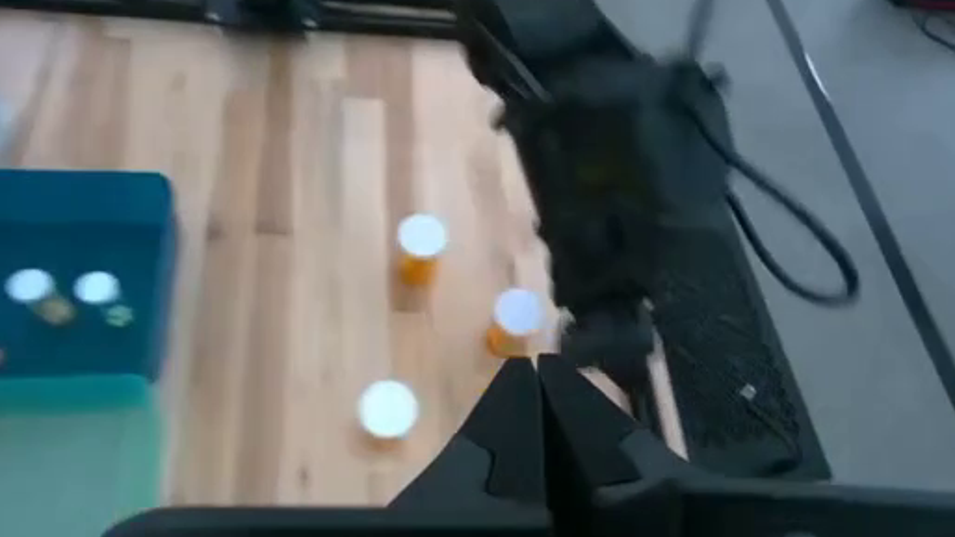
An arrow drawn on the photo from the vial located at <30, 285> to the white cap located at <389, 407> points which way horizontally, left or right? right
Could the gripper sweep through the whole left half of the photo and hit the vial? yes
